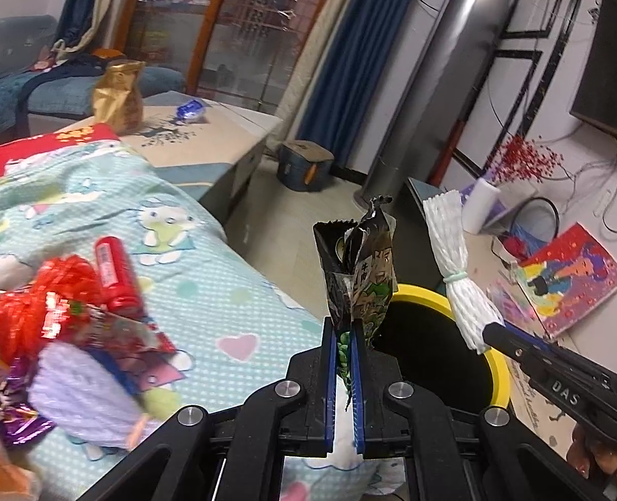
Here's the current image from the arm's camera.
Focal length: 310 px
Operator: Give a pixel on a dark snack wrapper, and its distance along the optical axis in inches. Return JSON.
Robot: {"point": [360, 263], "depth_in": 4.0}
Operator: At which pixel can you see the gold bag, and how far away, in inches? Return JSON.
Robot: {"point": [119, 96], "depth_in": 30.4}
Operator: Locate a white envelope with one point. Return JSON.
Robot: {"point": null}
